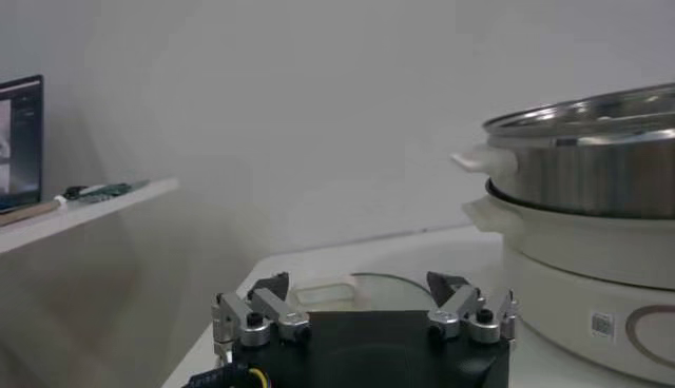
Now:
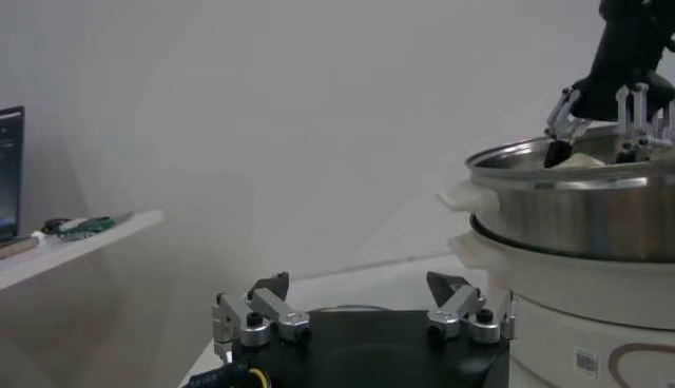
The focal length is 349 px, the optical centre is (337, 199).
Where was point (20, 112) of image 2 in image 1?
[39, 81]
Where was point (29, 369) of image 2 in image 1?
[57, 330]
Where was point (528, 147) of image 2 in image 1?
[551, 112]
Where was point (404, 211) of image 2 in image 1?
[418, 182]
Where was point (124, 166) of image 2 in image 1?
[140, 135]
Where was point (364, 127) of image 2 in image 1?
[379, 95]
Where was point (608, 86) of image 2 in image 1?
moved
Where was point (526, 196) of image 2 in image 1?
[546, 154]
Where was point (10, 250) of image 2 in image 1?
[33, 210]
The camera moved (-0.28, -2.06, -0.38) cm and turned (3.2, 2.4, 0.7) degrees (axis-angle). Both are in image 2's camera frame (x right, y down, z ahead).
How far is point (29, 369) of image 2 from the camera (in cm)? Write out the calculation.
Match in image 1: (57, 330)
Lens distortion: small
Corrected for the turn = (57, 330) rotated by (-3.2, -2.4, -0.7) degrees = (27, 362)
Disparity in y = 362 - 369 = -7 px, too small to triangulate
Depth ~ 85.9 cm
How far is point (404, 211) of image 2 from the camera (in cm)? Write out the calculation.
Match in image 1: (418, 182)
Lens distortion: small
Corrected for the turn = (418, 182) rotated by (-3.2, -2.4, -0.7) degrees = (403, 201)
Disparity in y = 201 - 211 = -10 px
Pixels from centre = 201 - 199 = 2 px
Depth = (focal length * move down - pixels from centre * move ahead) / disparity = (349 * (-2.06) - 2 * (-0.38)) / (-10) = (-718.94 - (-0.76)) / (-10) = -718.18 / (-10) = 71.8 cm
